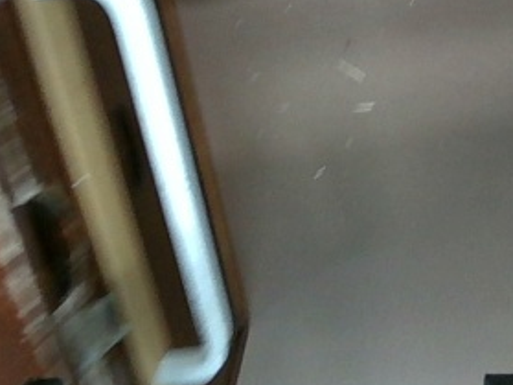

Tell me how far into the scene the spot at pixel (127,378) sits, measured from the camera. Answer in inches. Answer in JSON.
{"answer_in": 10.5}
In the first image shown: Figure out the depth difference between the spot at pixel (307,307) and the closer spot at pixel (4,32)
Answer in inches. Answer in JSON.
{"answer_in": 9.7}
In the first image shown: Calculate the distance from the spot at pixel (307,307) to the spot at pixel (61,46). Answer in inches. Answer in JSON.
{"answer_in": 10.7}
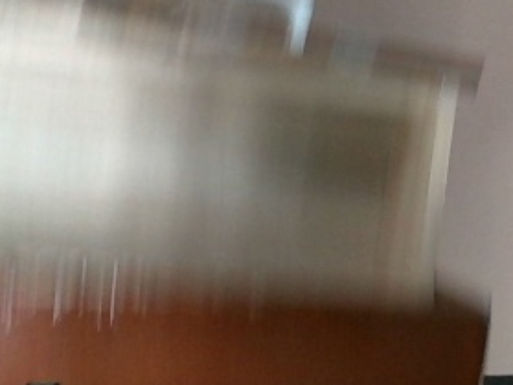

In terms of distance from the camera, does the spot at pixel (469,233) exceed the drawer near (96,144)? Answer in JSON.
{"answer": true}
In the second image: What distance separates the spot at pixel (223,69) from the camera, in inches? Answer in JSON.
{"answer_in": 14.2}
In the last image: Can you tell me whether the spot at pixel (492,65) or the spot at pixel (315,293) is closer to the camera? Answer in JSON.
{"answer": "spot at pixel (315,293)"}
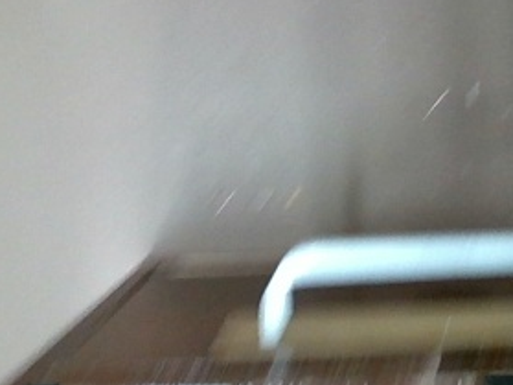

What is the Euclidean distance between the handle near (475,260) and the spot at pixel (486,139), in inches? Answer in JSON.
{"answer_in": 6.0}
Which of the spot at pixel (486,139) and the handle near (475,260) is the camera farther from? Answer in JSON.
{"answer": "spot at pixel (486,139)"}
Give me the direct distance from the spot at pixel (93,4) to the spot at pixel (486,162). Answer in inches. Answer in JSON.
{"answer_in": 10.3}
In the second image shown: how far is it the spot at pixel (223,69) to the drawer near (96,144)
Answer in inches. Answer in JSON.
{"answer_in": 2.8}
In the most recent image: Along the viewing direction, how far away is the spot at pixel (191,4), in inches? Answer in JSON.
{"answer_in": 17.1}
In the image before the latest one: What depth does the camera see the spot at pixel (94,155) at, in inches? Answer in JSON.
{"answer_in": 13.8}
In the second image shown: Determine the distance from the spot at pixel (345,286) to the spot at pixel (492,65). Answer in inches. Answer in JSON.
{"answer_in": 12.1}
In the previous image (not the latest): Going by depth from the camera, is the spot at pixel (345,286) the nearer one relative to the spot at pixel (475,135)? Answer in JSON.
{"answer": true}
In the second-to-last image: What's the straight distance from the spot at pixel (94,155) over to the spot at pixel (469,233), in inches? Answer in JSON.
{"answer_in": 12.6}
